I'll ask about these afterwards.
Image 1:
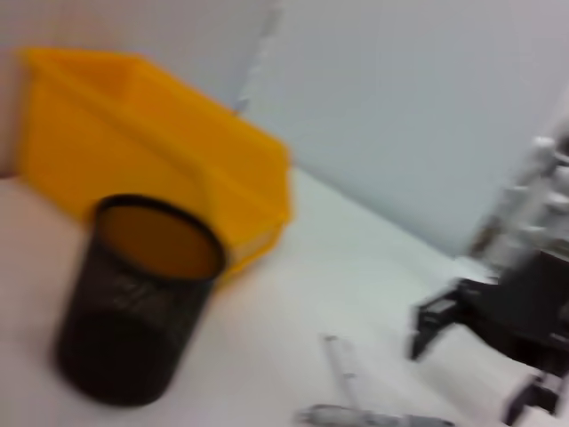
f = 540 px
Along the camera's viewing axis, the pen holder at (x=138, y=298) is 29.3 centimeters out.
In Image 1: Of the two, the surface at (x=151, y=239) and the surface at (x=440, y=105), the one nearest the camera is the surface at (x=151, y=239).
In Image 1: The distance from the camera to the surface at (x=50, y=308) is 37.8 centimeters.
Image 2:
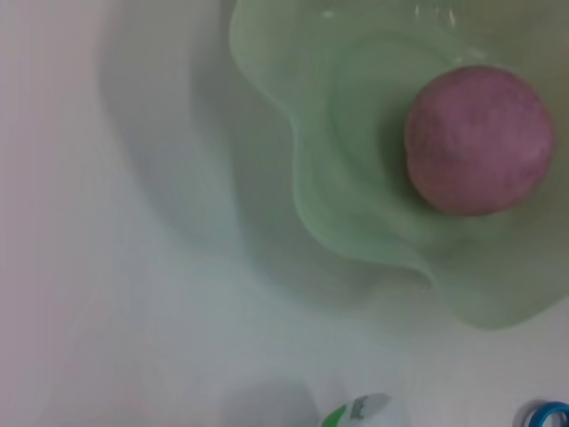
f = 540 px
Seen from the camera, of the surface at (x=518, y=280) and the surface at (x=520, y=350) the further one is the surface at (x=520, y=350).
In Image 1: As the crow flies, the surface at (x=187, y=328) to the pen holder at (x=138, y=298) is 4.5 centimeters.
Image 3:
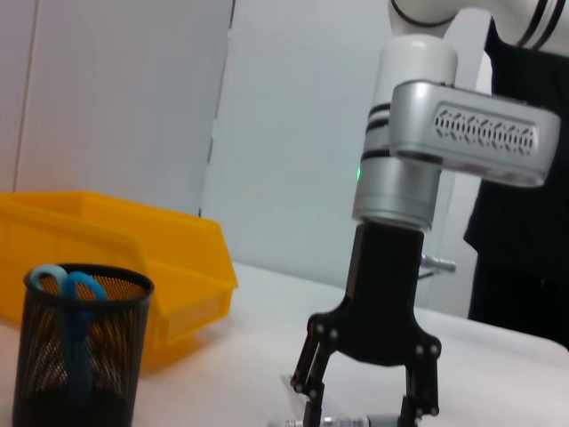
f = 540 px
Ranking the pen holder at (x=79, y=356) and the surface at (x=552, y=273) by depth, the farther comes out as the surface at (x=552, y=273).
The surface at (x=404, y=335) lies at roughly 35.3 centimeters from the camera.
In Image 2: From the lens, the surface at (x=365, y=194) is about 25.9 centimeters away.
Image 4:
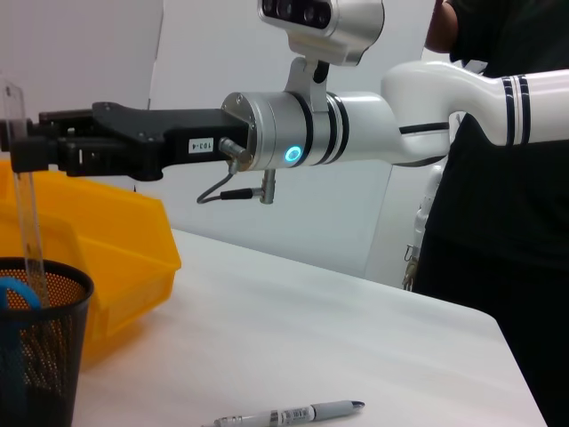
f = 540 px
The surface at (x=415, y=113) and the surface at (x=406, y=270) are 202.6 centimeters apart.
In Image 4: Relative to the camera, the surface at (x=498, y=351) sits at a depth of 66.1 centimeters.
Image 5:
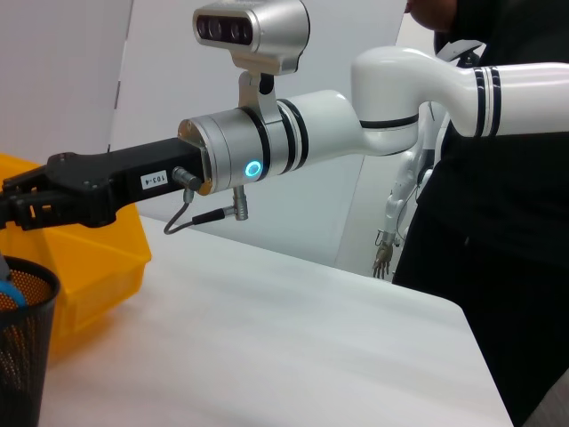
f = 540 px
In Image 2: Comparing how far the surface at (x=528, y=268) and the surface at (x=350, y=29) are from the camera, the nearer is the surface at (x=528, y=268).
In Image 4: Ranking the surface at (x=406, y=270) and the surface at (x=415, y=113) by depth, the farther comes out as the surface at (x=406, y=270).
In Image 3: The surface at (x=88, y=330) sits 33.2 centimeters from the camera.
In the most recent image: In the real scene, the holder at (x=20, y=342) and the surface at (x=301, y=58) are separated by 60.4 centimeters, point to point.
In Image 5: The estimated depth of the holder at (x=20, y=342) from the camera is 31.0 centimeters.
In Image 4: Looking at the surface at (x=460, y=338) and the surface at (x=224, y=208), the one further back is the surface at (x=224, y=208).
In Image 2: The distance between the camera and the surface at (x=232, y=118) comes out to 24.8 centimeters.
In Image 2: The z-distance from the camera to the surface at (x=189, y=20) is 25.4 centimeters.
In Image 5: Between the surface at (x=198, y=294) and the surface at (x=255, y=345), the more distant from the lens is the surface at (x=198, y=294).
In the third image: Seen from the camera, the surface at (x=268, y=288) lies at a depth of 78.6 centimeters.
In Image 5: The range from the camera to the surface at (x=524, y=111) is 42.0 centimeters.
